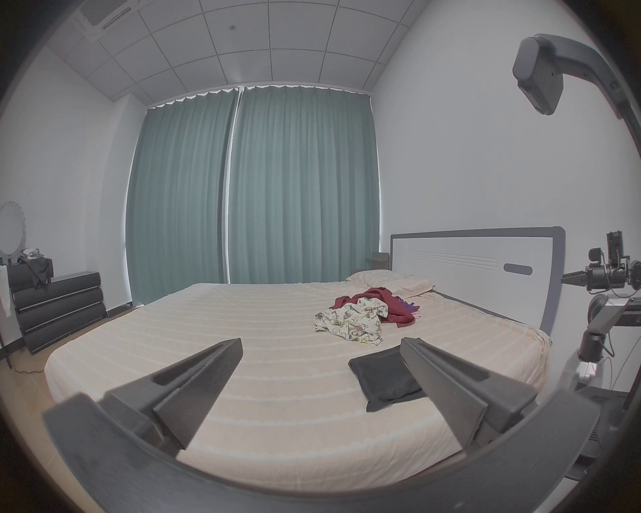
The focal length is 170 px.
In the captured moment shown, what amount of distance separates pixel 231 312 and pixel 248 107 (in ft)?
7.703

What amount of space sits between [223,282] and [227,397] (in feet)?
5.529

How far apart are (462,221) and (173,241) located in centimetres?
270.8

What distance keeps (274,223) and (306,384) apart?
166.2 centimetres

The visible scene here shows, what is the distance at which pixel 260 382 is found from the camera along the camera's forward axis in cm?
40.0

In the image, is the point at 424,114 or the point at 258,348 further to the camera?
the point at 424,114

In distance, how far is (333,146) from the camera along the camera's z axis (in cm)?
186.4

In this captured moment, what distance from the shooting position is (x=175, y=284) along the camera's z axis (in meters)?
1.695

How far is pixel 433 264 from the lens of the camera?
1.115 metres

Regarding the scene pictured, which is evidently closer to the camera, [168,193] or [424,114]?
[424,114]

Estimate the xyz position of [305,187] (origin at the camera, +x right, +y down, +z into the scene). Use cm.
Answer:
(-16.2, -76.8, 185.4)

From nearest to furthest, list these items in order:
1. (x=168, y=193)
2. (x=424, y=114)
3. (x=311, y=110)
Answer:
(x=424, y=114) → (x=168, y=193) → (x=311, y=110)

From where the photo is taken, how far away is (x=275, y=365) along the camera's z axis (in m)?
0.481

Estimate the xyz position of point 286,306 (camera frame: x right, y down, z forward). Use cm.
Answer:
(-19.8, 29.9, 100.9)

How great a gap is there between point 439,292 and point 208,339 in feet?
4.464

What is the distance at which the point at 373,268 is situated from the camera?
2012 millimetres

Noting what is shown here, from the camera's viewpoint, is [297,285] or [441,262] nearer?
[441,262]

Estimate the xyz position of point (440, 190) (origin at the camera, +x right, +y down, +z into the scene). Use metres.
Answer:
(0.850, -0.467, 1.019)

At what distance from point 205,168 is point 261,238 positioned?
3.573ft

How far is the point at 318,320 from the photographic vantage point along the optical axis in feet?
2.448

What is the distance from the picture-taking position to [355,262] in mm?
2059

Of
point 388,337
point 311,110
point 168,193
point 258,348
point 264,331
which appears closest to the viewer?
point 258,348

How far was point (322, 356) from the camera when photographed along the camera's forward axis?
53.5 cm
